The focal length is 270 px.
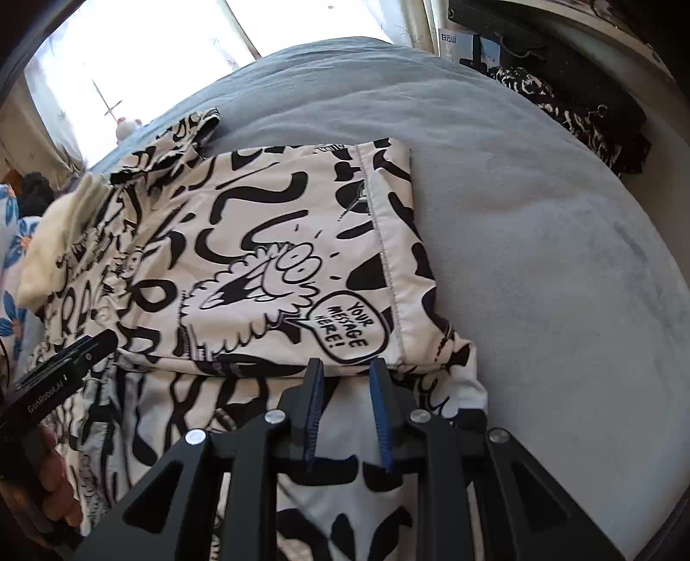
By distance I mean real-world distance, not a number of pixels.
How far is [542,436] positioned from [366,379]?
11.3 centimetres

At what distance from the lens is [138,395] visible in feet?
0.569

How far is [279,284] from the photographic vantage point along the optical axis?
186 millimetres

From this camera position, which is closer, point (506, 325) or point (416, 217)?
point (506, 325)

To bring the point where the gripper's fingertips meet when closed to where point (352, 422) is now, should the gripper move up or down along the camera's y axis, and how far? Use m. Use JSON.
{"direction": "down", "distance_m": 0.031}

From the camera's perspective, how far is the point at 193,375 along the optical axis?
16.9 cm

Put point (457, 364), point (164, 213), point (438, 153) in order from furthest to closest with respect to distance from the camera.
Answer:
point (164, 213)
point (438, 153)
point (457, 364)

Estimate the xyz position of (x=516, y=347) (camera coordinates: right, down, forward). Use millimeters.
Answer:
(105, 31, 136)

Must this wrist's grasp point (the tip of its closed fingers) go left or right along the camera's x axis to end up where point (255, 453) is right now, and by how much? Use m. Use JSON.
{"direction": "left", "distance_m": 0.025}

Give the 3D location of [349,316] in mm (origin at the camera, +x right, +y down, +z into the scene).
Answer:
(2, 12, 154)

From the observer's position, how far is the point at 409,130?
26.9 centimetres

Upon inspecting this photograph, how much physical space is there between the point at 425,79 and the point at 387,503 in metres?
0.580

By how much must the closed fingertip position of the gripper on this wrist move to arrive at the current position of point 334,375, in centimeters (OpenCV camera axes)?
(-0.7, 0.7, 1.4)

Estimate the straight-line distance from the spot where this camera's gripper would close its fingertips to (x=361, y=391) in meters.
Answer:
0.018

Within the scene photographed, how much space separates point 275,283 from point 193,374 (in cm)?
9.5

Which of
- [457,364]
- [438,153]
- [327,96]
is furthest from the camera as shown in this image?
[327,96]

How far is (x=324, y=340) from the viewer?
148 mm

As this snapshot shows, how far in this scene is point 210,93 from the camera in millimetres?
579

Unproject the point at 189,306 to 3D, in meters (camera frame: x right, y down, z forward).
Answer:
(-0.133, 0.008, 0.196)

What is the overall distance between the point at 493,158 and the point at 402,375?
24.5 cm

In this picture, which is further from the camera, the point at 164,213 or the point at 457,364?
the point at 164,213

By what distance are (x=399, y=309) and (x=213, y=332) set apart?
0.128 meters

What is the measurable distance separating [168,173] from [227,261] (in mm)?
240

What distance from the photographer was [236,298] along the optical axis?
0.188m

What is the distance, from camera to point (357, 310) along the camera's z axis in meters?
0.155

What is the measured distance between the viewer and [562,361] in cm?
12.2

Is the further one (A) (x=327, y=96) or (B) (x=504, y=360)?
(A) (x=327, y=96)
